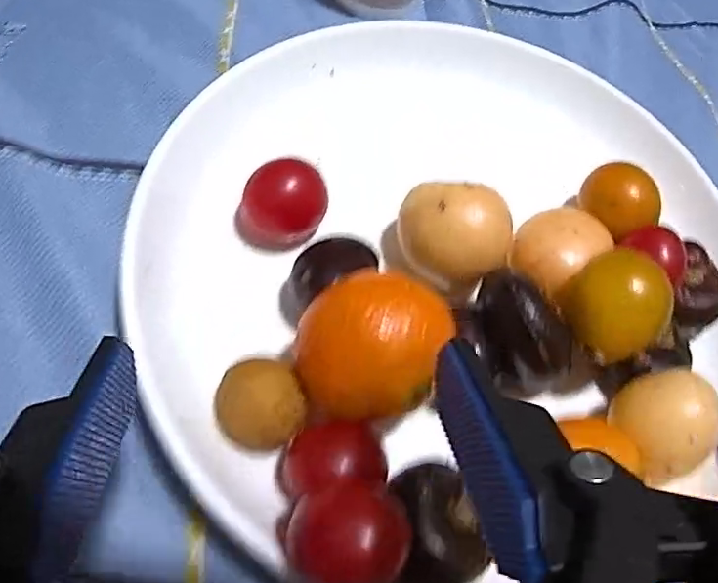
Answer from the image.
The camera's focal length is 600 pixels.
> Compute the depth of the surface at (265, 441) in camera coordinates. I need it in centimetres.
Roughly 16.8 centimetres.
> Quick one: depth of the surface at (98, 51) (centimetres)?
Roughly 26.7 centimetres.
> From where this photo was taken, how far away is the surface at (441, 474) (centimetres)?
About 16.0 centimetres.
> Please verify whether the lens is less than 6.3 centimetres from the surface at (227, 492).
no
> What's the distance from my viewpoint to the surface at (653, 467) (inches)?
Looks like 6.9 inches.
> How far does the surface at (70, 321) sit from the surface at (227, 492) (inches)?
3.6 inches
